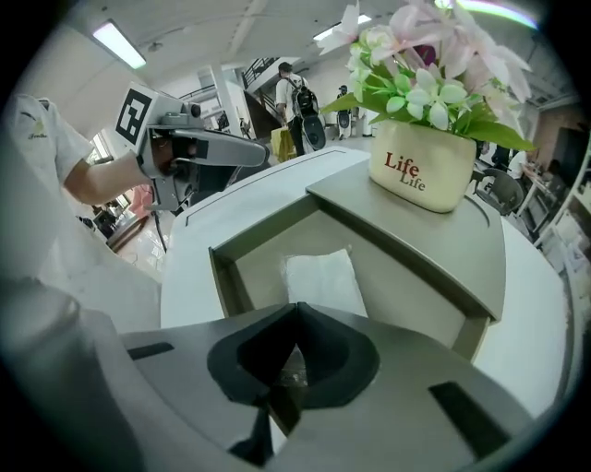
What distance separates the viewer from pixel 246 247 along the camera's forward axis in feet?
0.55

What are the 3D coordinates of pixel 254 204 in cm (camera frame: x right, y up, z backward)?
(-8.5, 6.4, -27.2)

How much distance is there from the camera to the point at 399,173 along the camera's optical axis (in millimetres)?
119

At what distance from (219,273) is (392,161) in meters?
0.22

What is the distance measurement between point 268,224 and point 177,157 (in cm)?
13.3

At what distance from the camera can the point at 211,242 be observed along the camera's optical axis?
215mm

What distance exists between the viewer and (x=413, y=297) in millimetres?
102

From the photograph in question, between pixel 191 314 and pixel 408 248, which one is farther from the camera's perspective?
pixel 191 314

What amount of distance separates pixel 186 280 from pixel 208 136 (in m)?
0.19

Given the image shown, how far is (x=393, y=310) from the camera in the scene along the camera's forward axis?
0.10 metres

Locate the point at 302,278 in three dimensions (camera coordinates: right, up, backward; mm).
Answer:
(6, -44, -138)

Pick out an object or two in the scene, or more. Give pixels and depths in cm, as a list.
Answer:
- small package [318,282]: 13.1 cm

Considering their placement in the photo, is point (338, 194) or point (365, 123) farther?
point (365, 123)

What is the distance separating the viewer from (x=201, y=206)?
0.32m

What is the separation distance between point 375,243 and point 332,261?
0.05m

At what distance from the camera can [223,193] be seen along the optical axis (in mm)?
350

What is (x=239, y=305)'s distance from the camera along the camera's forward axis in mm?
129
